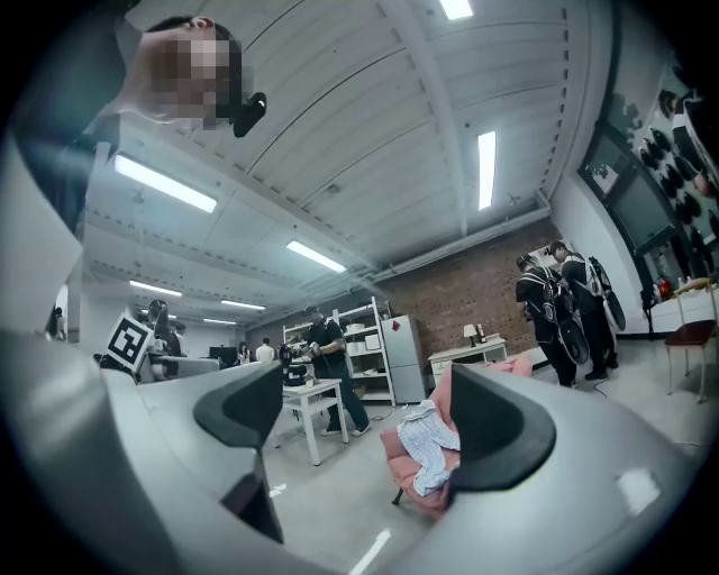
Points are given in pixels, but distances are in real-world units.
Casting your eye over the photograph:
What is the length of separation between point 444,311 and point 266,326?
574.3cm

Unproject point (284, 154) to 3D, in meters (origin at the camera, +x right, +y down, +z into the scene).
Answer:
(-0.794, -1.264, 1.378)

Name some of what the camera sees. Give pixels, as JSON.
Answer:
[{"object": "garment", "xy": [427, 449]}]

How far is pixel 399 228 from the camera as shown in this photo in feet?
9.243

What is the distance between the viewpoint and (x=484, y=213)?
2.627 meters

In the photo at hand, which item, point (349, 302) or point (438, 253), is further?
point (349, 302)

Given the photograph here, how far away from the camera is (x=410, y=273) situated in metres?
3.603

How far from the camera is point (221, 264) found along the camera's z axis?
2607 millimetres

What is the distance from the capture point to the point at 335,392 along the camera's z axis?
1.745 meters

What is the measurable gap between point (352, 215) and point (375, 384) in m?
3.132

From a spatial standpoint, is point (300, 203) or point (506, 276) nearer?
point (300, 203)

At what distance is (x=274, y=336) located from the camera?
17.377ft

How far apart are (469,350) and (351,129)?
3.185 meters

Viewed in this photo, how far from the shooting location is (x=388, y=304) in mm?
3615

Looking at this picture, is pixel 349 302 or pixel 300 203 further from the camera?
pixel 349 302

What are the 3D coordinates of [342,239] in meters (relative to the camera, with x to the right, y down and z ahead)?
(-0.362, -0.674, 2.738)

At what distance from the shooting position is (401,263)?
341.1cm

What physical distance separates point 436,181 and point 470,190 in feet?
2.087
